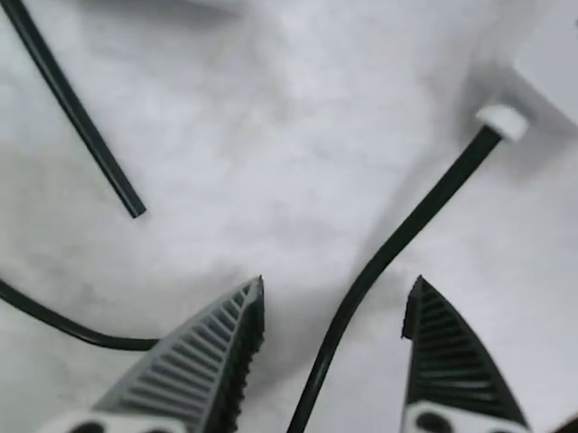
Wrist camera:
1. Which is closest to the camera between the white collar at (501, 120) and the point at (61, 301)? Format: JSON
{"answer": "white collar at (501, 120)"}
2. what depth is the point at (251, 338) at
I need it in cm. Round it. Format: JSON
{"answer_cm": 11}
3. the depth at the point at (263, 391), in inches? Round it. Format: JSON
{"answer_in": 6}
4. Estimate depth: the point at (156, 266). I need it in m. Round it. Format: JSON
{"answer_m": 0.13}
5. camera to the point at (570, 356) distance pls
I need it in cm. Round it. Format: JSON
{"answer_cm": 13}
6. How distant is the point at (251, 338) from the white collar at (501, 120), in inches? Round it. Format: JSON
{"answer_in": 3}
